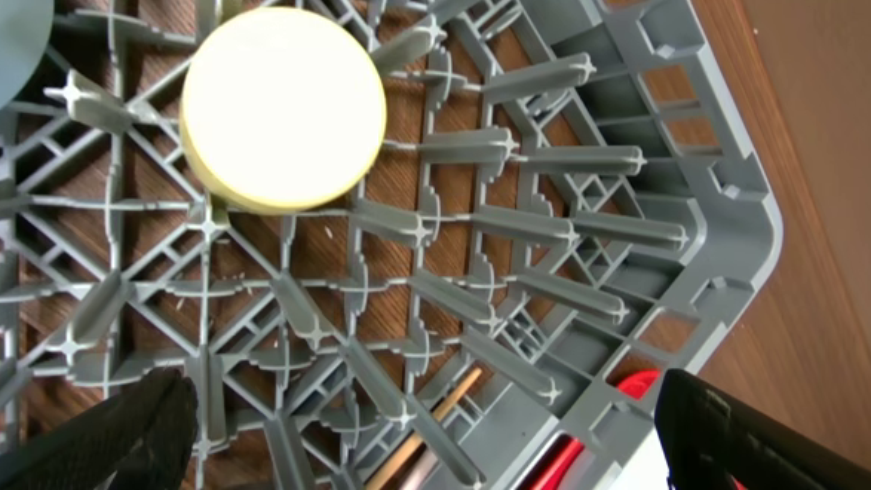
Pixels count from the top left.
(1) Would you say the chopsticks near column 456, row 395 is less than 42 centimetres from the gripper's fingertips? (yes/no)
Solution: Yes
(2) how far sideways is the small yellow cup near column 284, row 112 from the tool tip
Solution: Left 3.9 centimetres
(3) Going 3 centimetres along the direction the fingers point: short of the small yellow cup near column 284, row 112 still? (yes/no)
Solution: Yes
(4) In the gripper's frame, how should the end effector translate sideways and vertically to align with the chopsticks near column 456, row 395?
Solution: Right 1.9 centimetres, down 14.8 centimetres
